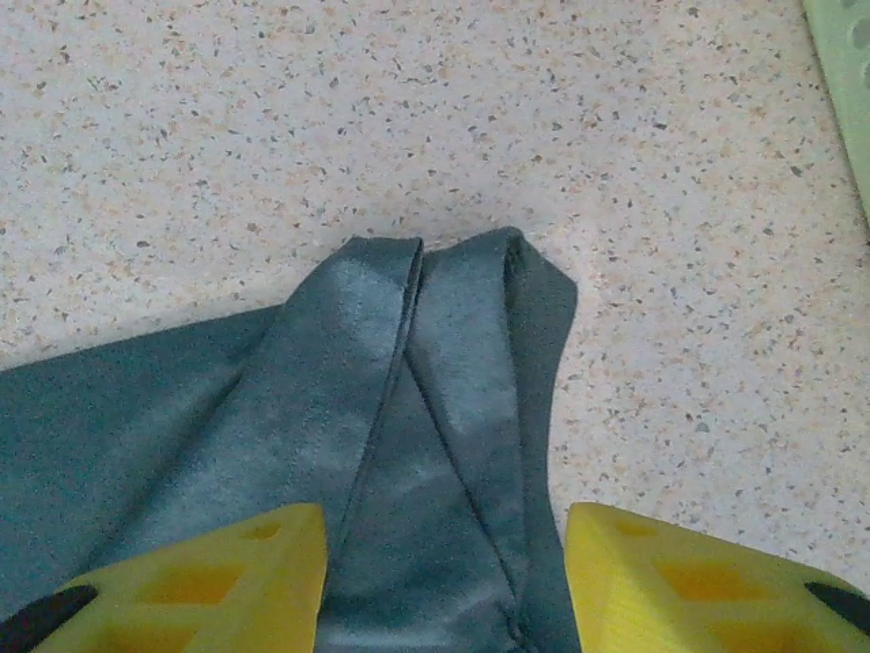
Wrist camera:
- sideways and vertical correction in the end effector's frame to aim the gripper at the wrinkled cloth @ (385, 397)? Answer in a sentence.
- It's 1.9 centimeters left and 2.9 centimeters down in the gripper's frame.
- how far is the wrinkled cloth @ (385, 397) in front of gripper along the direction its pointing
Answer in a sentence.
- The along-axis distance from the fingertips to the wrinkled cloth @ (385, 397) works out to 8.5 centimeters.
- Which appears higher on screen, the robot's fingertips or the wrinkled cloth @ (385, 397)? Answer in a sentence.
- The wrinkled cloth @ (385, 397) is higher in the image.
